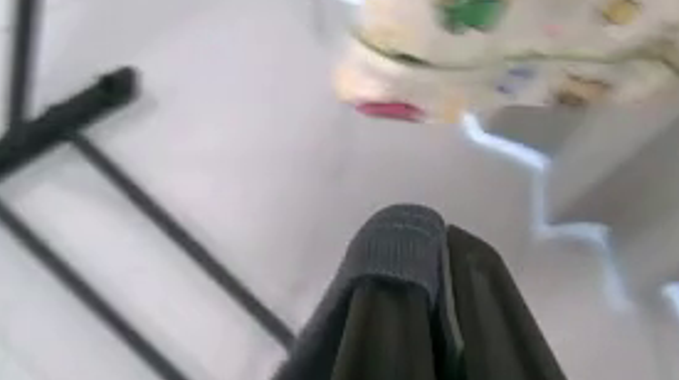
[request] What is the depth value of the spot at pixel (28,282), in metres?
[reply] 0.913 metres
[request] closest to cam between the spot at pixel (211,85) and the spot at pixel (1,334)?
[reply] the spot at pixel (1,334)
[request] How far into the scene is the spot at pixel (104,154), counting from the camera, in metres?
[reply] 1.037 metres
[request] How far apart, point to point, are the spot at pixel (211,85) and the spot at pixel (1,334), in metres?
[reply] 0.467 metres
[request] How do the spot at pixel (267,3) and the spot at pixel (11,215) compare, which is closer to the camera?
[reply] the spot at pixel (11,215)
[request] Depth of the spot at pixel (408,319) from the viewer, in metres?
[reply] 0.091 metres
